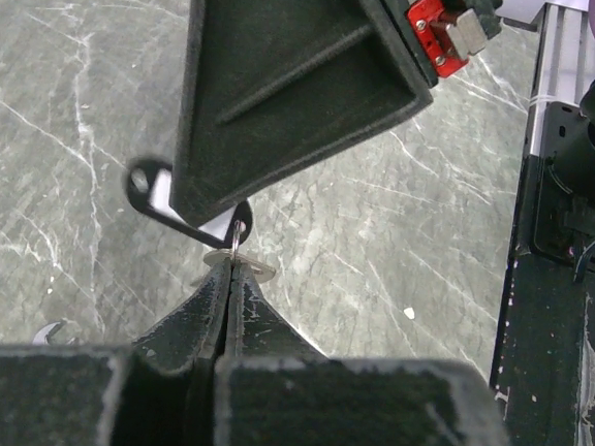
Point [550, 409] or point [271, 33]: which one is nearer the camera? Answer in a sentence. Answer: Point [271, 33] is closest.
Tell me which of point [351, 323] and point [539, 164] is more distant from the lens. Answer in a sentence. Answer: My answer is point [539, 164].
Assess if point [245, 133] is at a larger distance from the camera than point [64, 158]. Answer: No
